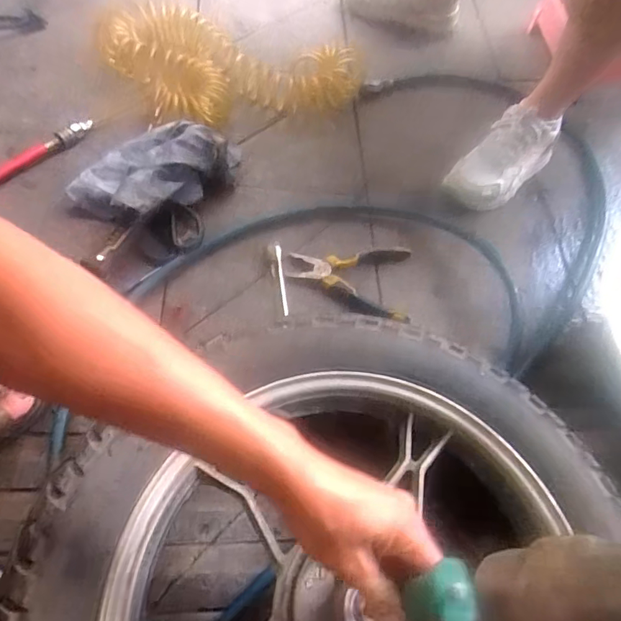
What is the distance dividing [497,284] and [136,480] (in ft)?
1.732

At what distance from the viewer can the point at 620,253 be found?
78.4 centimetres

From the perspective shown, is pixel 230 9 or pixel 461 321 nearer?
pixel 461 321

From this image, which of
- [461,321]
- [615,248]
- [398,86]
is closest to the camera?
[461,321]

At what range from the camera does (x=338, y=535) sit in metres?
0.314

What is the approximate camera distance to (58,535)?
0.382 metres

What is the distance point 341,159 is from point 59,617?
745 millimetres

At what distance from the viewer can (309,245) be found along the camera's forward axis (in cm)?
75.3

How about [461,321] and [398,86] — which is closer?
[461,321]

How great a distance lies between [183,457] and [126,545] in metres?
0.081

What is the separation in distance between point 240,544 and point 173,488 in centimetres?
13.4

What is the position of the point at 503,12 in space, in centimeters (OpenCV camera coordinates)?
(44.7, -69.0, 115.2)

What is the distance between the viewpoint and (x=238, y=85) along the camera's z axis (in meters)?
0.865

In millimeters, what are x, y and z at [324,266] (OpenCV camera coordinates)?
(20, -63, 712)

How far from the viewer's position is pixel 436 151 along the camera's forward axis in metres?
1.003

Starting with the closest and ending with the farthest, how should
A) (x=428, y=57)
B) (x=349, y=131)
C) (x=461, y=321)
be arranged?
(x=461, y=321), (x=349, y=131), (x=428, y=57)

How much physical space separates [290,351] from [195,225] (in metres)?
0.288

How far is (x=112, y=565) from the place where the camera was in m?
0.387

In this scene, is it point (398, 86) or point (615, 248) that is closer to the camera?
point (615, 248)

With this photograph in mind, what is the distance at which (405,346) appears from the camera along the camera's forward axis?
0.531m

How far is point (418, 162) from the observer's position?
1.010 m

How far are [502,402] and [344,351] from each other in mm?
177

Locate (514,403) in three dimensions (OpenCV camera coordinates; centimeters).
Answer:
(21.7, 9.9, 53.0)
